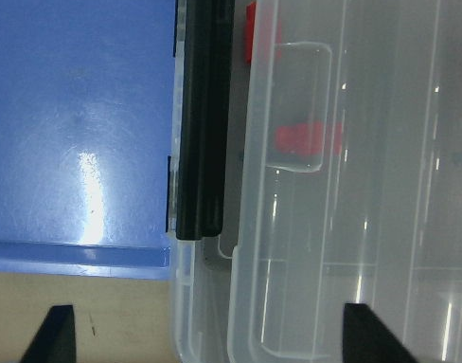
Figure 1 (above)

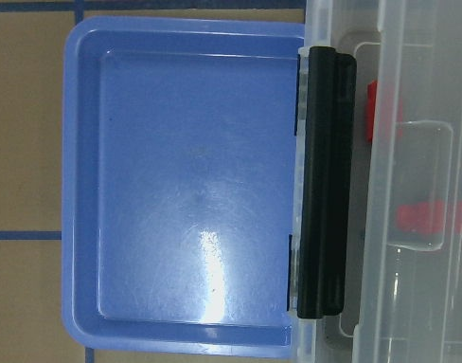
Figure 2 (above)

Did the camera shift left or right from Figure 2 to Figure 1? right
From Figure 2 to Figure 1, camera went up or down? down
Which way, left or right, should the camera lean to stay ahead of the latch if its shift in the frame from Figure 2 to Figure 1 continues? left
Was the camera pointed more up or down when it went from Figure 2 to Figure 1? down
